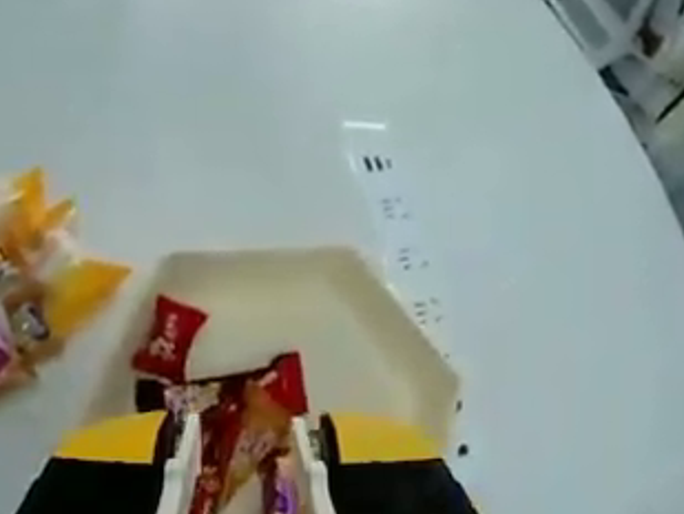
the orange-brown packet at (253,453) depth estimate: 227 millimetres
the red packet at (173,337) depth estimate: 235 millimetres
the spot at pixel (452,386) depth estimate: 285 millimetres
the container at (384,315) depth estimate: 294 millimetres
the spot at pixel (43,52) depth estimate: 287 millimetres
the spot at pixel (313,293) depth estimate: 293 millimetres
